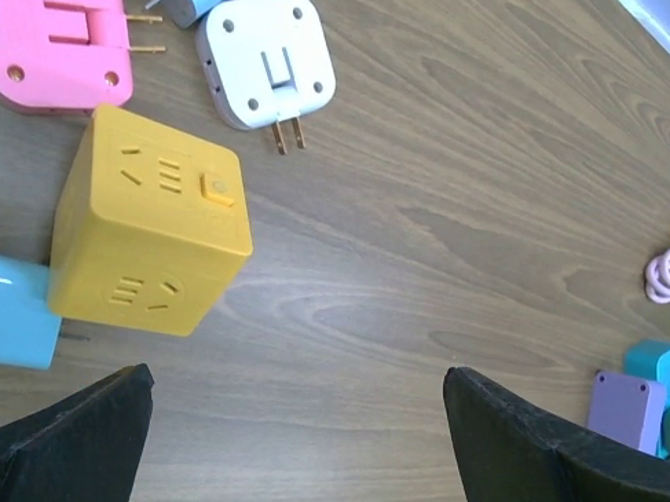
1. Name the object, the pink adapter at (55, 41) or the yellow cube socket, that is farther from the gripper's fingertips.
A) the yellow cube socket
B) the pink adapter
B
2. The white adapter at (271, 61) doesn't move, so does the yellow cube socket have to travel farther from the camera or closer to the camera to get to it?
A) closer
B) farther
B
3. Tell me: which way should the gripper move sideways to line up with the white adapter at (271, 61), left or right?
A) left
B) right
A
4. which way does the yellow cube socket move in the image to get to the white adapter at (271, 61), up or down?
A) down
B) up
B
